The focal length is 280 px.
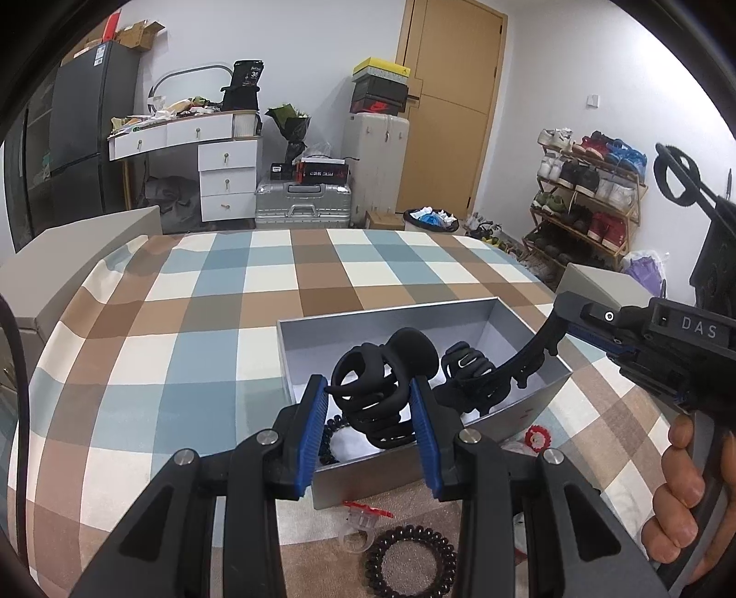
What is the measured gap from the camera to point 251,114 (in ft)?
3.726

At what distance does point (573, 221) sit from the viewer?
1128 millimetres

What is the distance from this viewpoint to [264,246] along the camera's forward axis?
38.6 cm

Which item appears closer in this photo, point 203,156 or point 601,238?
point 601,238

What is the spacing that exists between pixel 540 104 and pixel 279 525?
7.703 ft

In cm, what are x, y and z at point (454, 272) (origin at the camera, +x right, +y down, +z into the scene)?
(12.5, -6.2, 39.8)

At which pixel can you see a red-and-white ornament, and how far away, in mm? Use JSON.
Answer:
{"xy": [537, 437], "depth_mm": 170}

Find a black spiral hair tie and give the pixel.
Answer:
[410, 564]

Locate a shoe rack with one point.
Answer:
(589, 203)

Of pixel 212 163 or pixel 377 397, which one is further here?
pixel 212 163

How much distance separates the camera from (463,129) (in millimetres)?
1777

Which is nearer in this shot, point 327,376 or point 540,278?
point 327,376

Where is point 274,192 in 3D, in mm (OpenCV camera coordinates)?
(-437, -568, 1177)

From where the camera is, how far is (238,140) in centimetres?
114.7

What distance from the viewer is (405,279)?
1.164 feet

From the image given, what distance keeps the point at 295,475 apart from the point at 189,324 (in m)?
0.228

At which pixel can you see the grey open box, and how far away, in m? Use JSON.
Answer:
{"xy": [391, 315], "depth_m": 0.190}

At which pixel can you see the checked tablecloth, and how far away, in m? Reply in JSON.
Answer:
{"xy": [184, 322], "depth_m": 0.234}

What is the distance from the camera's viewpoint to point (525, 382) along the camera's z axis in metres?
0.166

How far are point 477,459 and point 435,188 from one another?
2.286 metres

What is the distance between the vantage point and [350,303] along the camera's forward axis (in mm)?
296

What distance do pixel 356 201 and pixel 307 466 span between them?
1.546 meters
